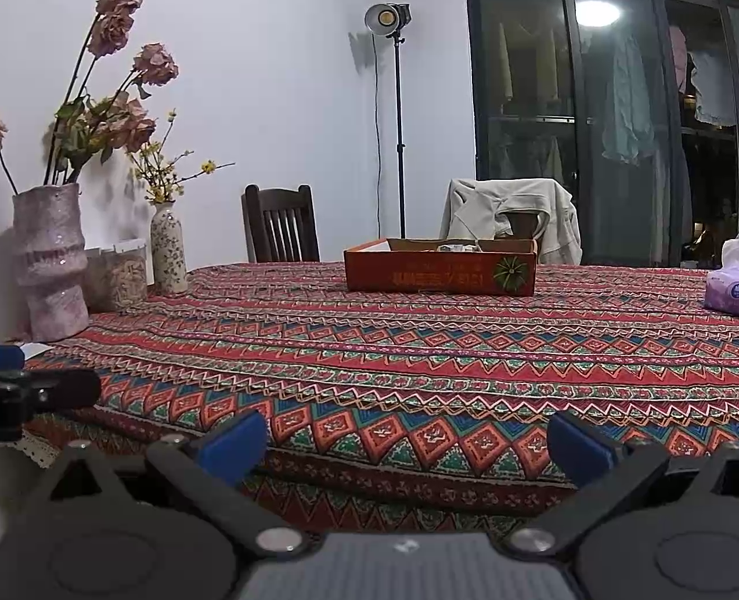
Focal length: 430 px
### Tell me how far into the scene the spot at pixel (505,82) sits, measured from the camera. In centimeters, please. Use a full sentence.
Along the camera's viewing axis, the spot at pixel (505,82) is 215 cm out.

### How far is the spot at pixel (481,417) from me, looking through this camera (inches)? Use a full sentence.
From where the picture was taken, the spot at pixel (481,417) is about 12 in away.

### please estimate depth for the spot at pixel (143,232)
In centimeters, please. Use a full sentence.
Looking through the camera, the spot at pixel (143,232) is about 90 cm away.

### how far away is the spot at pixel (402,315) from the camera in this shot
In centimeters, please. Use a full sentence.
Measured from the camera, the spot at pixel (402,315) is 59 cm away.

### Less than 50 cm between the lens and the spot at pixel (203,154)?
nope

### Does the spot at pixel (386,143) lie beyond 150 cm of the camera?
yep

